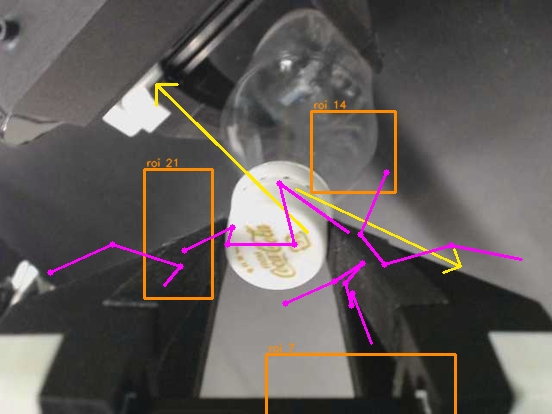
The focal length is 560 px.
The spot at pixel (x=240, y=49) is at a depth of 0.329m.
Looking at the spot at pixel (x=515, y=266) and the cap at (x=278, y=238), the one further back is the spot at pixel (x=515, y=266).
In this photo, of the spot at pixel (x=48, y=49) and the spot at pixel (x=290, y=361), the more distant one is the spot at pixel (x=290, y=361).
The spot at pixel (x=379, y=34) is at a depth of 0.311m.
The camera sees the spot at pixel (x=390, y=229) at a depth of 0.371m.
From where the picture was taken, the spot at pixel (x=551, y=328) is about 0.080m away.
